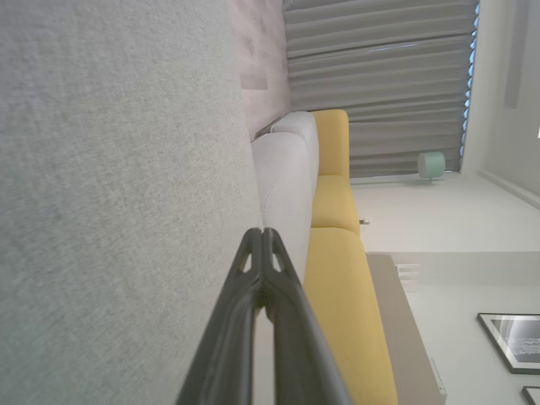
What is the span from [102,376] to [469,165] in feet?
13.926

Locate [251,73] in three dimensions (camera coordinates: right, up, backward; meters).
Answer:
(-0.119, 0.828, -1.794)

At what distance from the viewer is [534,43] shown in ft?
8.495

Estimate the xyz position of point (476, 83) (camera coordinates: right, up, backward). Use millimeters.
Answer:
(2328, 1347, -3159)

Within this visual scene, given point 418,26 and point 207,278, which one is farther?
point 418,26

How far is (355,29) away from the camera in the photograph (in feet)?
10.514

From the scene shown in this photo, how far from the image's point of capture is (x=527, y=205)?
247.5cm

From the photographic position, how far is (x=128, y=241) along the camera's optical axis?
0.517 ft

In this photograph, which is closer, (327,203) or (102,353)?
(102,353)

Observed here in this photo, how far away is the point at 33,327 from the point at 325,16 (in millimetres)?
3871

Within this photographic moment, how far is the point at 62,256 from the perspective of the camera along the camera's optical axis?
121mm

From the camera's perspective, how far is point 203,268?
23.8 cm

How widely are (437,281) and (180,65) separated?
7.503 feet

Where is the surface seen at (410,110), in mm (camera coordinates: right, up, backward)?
(1688, 1109, -3391)

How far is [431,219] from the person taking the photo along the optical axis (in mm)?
2394

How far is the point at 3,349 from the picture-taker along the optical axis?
0.096 m

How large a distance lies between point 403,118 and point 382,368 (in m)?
3.276

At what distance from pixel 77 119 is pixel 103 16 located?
67 millimetres

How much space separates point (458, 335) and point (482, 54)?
10.083ft

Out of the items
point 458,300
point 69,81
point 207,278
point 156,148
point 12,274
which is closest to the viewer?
point 12,274

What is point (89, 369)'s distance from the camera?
0.129 m

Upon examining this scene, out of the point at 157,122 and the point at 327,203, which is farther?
the point at 327,203

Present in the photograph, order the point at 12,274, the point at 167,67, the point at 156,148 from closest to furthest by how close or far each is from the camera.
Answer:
the point at 12,274 < the point at 156,148 < the point at 167,67
